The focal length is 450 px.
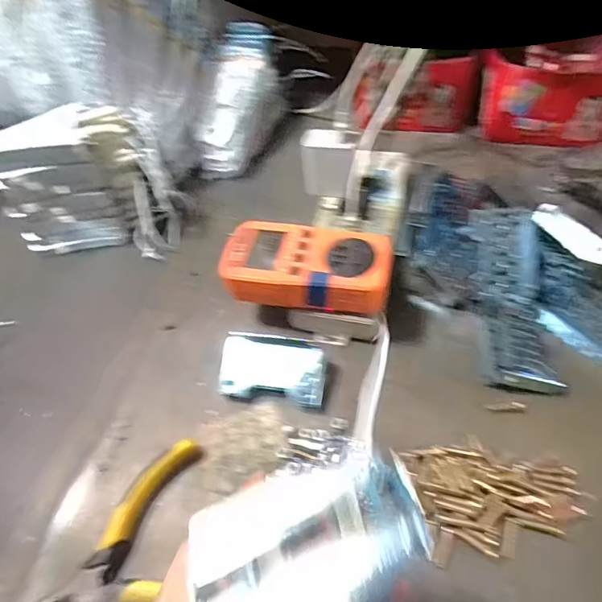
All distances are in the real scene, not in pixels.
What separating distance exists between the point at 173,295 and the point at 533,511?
331 millimetres

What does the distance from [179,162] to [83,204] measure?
13.9 cm

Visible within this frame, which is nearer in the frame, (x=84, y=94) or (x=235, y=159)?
(x=84, y=94)

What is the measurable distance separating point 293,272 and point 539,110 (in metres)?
0.351

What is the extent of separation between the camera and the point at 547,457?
1.005 feet

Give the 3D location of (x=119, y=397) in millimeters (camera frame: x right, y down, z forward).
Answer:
(-145, 78, 363)

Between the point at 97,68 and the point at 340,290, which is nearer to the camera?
the point at 340,290

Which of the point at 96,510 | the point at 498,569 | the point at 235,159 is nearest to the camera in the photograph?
the point at 498,569

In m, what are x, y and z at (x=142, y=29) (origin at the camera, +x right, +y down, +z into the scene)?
(-0.158, -0.269, 0.449)

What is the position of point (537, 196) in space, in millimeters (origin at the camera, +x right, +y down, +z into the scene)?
(234, -103, 450)

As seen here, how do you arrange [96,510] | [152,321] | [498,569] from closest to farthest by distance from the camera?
[498,569]
[96,510]
[152,321]

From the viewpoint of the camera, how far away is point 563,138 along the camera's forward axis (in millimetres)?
505

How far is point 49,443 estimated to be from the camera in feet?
1.135

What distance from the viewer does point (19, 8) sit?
15.99 inches

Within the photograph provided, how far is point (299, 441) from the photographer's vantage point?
31.7 cm

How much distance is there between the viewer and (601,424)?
319 mm

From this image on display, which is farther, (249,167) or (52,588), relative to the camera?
(249,167)

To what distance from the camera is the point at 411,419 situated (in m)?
0.336

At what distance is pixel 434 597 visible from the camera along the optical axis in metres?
0.265

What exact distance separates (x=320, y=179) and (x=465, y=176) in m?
0.158

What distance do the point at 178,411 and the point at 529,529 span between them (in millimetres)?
255

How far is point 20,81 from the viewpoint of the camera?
1.448 feet

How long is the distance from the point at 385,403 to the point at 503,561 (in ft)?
0.399
